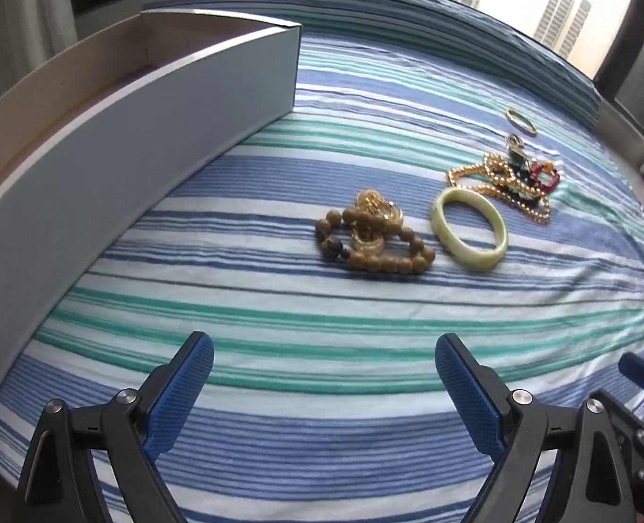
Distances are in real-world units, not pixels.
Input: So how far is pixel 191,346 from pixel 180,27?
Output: 14.6 in
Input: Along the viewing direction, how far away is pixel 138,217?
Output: 7.5 in
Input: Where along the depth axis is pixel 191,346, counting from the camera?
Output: 3.8 in
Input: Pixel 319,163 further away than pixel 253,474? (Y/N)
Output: Y
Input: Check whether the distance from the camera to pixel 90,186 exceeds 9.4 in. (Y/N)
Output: N
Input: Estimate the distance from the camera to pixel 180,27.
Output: 9.5 in
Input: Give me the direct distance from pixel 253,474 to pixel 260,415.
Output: 1.4 in
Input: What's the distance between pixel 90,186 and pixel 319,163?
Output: 7.2 in
